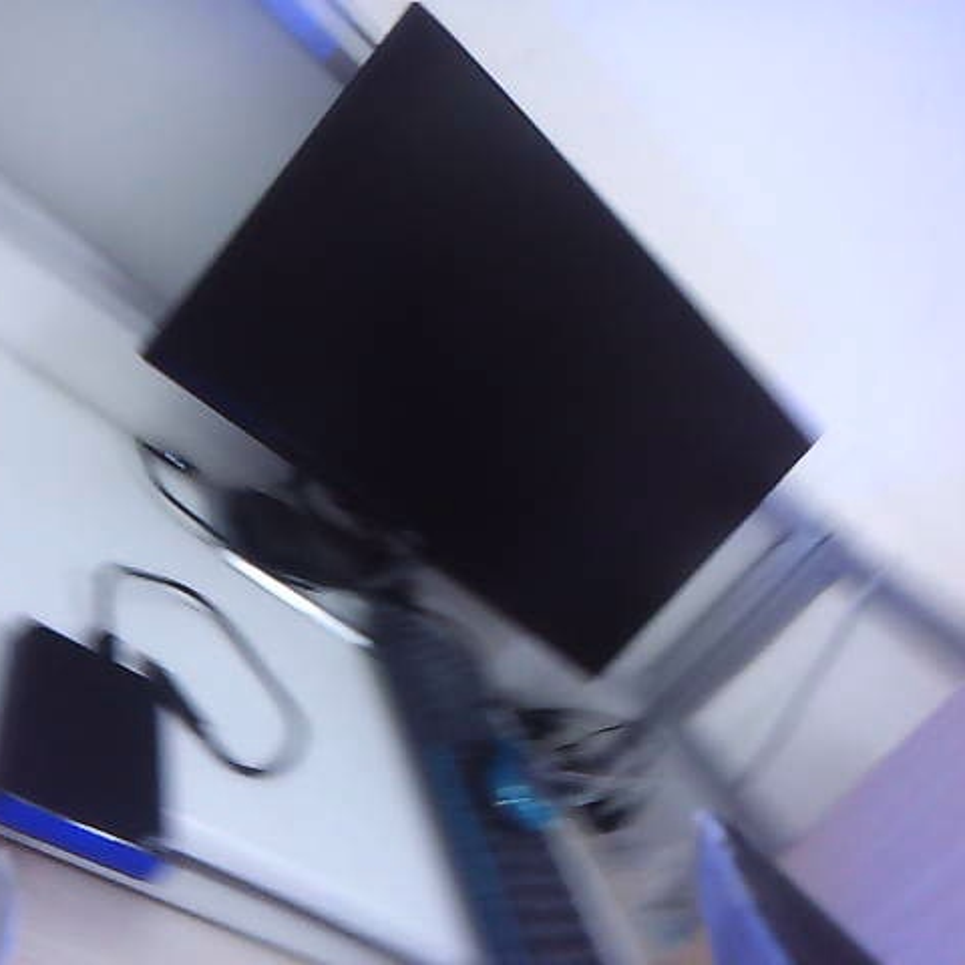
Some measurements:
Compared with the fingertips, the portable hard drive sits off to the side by 141 mm left.
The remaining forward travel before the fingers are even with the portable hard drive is 207 mm.
